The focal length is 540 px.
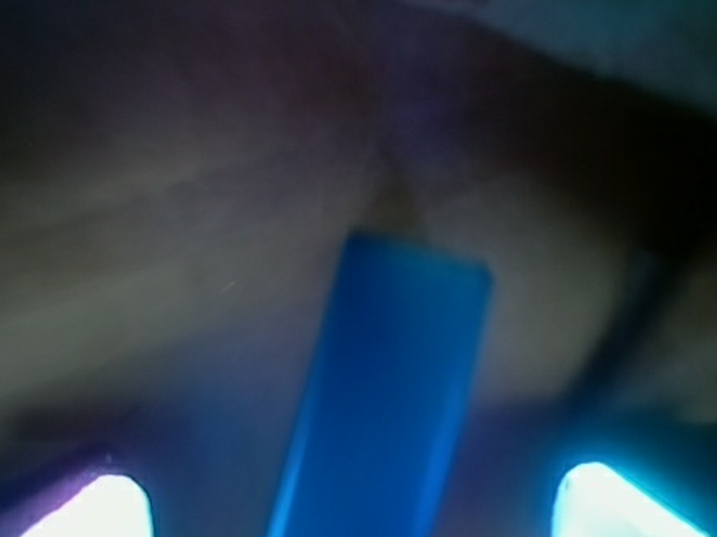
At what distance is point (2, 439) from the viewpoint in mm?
75

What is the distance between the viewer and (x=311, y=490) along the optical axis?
7.6 cm

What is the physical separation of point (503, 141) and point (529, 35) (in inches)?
0.69

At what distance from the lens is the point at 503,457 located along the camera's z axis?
0.277 feet

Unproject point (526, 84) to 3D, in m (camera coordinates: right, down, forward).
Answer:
(0.026, -0.029, 0.086)

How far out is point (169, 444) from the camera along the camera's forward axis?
0.256 feet

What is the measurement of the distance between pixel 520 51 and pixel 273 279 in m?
0.053

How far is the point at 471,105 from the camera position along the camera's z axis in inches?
3.34

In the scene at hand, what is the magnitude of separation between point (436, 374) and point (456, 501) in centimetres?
2.3

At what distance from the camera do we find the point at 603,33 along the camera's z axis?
0.287 ft

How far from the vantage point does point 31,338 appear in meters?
0.076

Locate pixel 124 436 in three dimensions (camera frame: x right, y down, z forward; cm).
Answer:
(-3.5, 2.5, 7.7)

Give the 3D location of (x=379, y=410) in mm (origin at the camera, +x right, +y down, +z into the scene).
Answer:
(3, 20, 77)

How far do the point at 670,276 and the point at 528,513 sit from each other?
0.045 m

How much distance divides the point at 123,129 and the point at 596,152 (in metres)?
0.073

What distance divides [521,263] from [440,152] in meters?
0.022

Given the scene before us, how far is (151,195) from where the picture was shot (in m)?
0.078

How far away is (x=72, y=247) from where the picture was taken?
0.077 m
